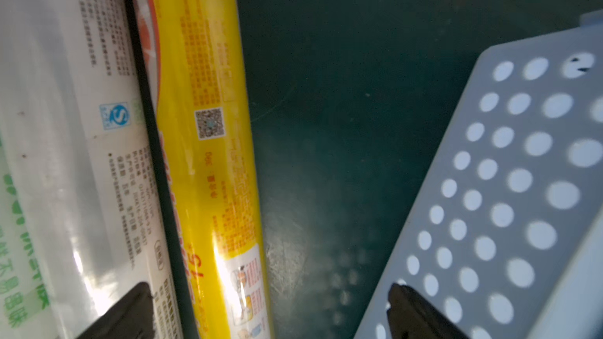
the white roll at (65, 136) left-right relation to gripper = left
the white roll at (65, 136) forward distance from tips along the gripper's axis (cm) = 1.9
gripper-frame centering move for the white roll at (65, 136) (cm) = left: 7.1 / up: 5.3
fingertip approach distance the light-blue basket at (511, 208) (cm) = 2.4
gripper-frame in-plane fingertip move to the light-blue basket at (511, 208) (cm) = right: 9.7 / up: 2.1
